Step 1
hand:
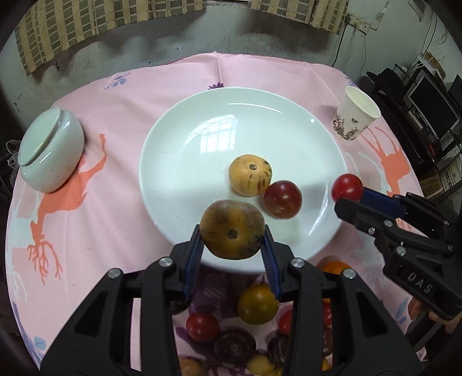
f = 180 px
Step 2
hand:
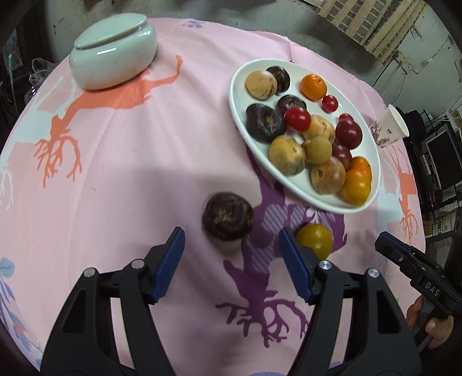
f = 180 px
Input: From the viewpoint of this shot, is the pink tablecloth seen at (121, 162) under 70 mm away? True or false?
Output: false
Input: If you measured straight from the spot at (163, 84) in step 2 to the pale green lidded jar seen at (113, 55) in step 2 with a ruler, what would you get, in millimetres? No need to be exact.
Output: 84
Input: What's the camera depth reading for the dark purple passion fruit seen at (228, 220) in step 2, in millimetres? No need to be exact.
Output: 140
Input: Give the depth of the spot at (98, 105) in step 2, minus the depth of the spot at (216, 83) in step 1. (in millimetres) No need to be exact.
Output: -120
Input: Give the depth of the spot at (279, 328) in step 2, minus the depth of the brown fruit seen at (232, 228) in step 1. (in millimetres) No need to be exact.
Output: 29
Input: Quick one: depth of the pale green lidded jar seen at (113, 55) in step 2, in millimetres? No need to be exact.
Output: 135
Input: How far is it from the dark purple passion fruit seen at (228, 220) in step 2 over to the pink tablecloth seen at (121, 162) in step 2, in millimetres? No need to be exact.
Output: 117
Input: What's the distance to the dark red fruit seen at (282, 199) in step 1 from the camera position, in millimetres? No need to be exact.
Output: 164
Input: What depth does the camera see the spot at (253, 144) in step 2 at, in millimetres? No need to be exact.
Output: 154
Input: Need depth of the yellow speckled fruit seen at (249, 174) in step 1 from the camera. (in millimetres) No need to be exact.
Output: 176
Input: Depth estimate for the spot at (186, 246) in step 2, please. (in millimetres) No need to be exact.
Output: 140
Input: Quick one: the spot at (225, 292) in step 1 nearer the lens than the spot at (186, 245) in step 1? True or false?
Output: false
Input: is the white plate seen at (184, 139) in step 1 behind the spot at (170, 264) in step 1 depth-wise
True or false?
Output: true
